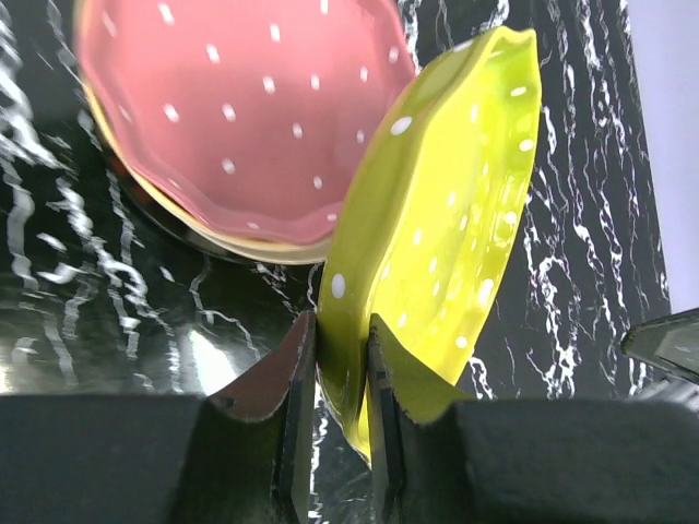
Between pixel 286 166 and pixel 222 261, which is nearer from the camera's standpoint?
pixel 286 166

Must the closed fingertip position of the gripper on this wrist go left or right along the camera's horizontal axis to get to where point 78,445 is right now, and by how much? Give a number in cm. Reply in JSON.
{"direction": "left", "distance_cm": 1.8}

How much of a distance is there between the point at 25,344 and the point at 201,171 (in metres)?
0.153

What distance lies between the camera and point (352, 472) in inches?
14.17

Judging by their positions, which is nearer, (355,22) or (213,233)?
(213,233)

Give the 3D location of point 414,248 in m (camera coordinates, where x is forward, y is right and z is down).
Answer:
(0.180, 0.027, -0.007)

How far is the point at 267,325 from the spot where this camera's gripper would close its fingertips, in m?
0.190

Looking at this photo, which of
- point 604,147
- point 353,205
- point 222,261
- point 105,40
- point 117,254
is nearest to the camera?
point 353,205

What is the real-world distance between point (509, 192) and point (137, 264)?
24.1 centimetres

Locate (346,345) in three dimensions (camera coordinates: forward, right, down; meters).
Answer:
(0.125, -0.001, 0.023)

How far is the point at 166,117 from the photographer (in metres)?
0.225

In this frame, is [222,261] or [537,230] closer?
[222,261]

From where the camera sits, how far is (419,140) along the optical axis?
11.8cm

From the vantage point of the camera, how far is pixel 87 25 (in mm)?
198

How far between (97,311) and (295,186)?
15.2 centimetres

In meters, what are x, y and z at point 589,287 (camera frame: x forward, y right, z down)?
(0.523, 0.294, 0.027)

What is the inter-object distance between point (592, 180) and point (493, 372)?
0.282 meters

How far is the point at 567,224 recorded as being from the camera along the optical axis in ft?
1.653

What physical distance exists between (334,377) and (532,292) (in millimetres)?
399

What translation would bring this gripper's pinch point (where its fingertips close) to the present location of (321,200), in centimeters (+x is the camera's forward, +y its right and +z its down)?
(12.0, -1.7, -6.1)

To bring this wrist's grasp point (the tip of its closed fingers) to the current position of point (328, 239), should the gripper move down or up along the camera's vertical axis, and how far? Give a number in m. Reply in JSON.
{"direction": "up", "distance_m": 0.036}

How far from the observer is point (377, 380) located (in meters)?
0.088

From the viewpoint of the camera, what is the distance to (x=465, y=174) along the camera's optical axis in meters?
0.202

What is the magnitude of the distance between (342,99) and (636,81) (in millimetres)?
525

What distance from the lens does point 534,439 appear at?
0.032 m

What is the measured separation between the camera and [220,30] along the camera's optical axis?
0.239 metres

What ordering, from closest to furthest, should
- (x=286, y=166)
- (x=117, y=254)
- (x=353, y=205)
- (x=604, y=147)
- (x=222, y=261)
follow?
(x=353, y=205) < (x=286, y=166) < (x=117, y=254) < (x=222, y=261) < (x=604, y=147)
